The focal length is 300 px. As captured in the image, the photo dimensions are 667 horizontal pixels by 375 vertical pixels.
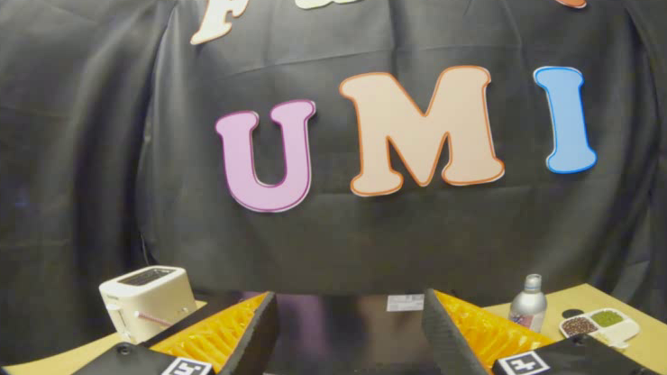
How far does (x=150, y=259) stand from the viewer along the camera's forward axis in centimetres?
85.1

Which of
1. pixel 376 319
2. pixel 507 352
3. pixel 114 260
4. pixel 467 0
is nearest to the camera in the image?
pixel 507 352

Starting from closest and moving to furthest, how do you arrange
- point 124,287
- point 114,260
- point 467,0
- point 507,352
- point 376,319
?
point 507,352
point 376,319
point 124,287
point 467,0
point 114,260

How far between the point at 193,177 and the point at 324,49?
54.4cm

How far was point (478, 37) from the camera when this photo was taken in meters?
0.566

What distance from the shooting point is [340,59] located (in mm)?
658

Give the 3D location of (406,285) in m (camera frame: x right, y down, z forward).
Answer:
(0.163, 0.260, 0.632)

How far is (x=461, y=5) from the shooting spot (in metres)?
0.576

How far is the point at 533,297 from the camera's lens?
1.090 ft

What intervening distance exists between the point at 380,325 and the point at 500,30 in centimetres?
76.8

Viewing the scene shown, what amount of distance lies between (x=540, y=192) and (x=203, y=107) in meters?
0.929

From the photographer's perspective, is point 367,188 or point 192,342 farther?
point 367,188

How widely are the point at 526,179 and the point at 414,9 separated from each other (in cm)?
56.3

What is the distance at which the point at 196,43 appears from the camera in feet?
2.693

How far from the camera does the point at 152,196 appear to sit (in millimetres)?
818

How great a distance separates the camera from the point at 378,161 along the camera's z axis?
62.6cm

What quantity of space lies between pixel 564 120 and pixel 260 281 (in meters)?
0.895

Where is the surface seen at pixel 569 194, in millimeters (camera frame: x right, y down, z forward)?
(543, 24, 524)

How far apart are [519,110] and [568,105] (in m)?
0.144

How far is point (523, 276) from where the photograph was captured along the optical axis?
22.27 inches

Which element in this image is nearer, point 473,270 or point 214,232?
point 473,270

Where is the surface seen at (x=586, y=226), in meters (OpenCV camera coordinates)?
(0.608, 0.118, 0.514)

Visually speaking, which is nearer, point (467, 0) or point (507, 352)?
point (507, 352)
